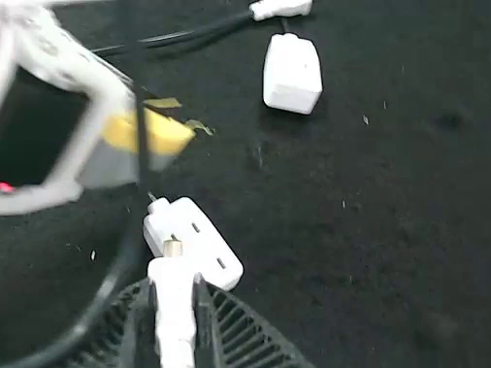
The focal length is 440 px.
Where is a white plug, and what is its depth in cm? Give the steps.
Location: (292, 72)
Endpoints: (291, 111), (295, 35)
Span in pixels = √((295 − 291)² + (111 − 35)²) = 76 px
True span ≈ 4.4 cm
Depth = focal length × true span ÷ span in pixels = 440 × 4.4 ÷ 76 = 25.5 cm
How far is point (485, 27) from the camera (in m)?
0.314
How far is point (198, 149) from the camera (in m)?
0.243
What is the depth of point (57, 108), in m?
0.116
